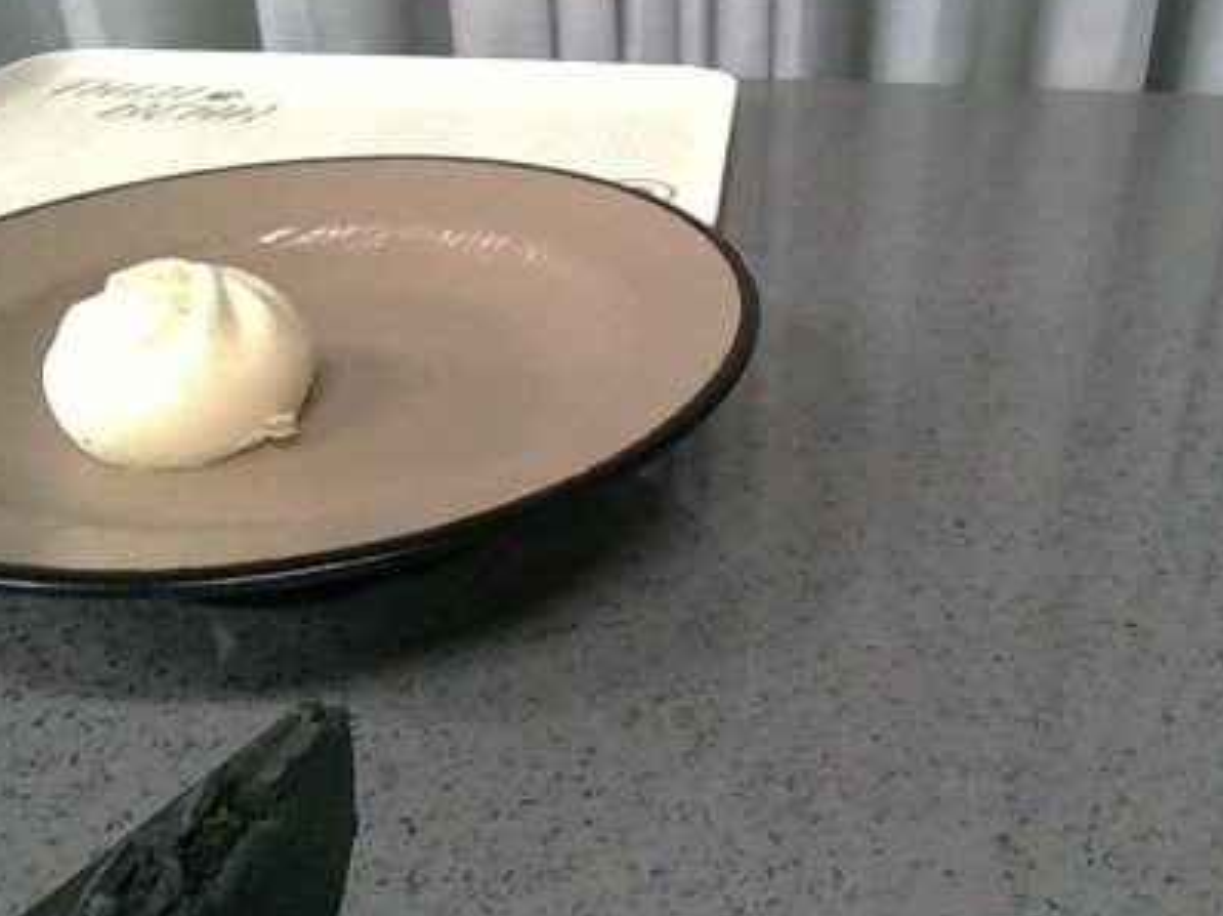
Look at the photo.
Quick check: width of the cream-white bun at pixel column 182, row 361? 6 centimeters
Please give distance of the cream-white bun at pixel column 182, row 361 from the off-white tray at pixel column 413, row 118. 38 centimeters
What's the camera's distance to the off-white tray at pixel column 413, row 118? 61 centimeters
